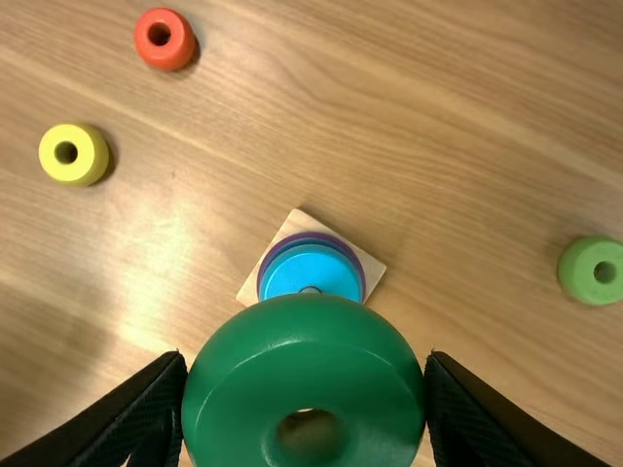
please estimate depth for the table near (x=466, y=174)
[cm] 29.8 centimetres
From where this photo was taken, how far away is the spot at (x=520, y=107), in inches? 11.6 inches
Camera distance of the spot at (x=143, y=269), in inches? 11.9 inches
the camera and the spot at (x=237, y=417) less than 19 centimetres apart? yes
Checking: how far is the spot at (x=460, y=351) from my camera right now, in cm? 30.6 centimetres
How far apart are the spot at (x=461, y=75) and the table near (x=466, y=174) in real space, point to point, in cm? 7.8 centimetres
